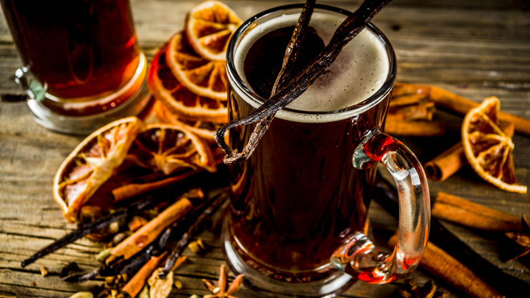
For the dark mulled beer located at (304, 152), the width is 63 mm.
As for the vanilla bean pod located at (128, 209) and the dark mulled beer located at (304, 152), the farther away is the vanilla bean pod.
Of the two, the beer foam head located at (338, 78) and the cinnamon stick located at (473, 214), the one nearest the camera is the beer foam head.
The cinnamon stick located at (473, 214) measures 13 mm across.
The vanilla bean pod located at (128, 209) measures 6 mm across.
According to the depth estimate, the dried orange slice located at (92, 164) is 389 mm from the camera.
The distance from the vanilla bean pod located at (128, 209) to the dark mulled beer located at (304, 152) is 121 mm.
